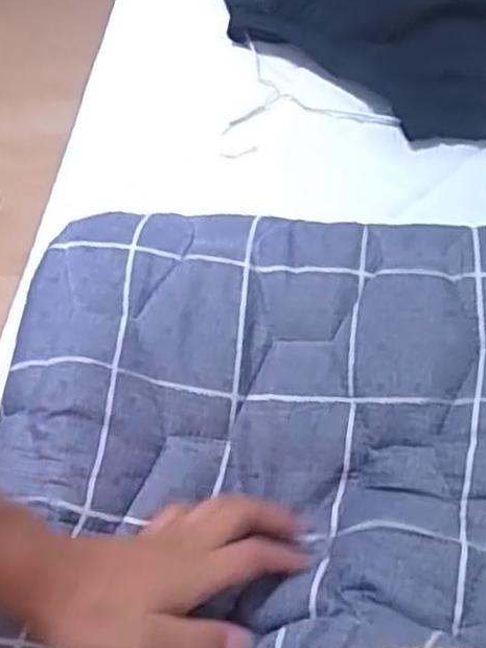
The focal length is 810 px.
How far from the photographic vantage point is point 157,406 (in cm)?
56.1

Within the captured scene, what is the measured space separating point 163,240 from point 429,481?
10.15 inches

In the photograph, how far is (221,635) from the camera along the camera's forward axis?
1.477 ft

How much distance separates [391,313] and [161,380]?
0.165 m

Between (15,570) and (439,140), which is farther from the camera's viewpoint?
(439,140)

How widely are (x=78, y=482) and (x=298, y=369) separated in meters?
0.160

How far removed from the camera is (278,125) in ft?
2.657

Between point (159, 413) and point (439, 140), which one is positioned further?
point (439, 140)

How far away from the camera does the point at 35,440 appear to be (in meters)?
0.540

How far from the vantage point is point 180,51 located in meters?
1.234

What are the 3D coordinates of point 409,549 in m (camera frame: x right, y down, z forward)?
(0.100, 0.135, 0.486)

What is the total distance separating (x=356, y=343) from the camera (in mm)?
550

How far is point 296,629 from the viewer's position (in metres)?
0.459

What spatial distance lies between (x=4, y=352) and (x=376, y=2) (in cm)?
84.0

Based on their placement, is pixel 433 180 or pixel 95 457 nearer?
pixel 95 457

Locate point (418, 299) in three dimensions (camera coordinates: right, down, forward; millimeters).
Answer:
(123, -17, 559)

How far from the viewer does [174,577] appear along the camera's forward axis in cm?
45.1

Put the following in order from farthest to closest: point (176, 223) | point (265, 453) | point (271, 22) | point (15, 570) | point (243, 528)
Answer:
point (271, 22), point (176, 223), point (265, 453), point (243, 528), point (15, 570)

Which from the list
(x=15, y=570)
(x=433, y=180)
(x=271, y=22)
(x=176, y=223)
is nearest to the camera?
(x=15, y=570)

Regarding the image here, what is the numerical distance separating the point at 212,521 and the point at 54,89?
1588mm

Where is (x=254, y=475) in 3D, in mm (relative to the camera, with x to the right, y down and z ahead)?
(8, 100, 545)

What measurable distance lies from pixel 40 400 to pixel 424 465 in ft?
0.830

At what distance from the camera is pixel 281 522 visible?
511mm
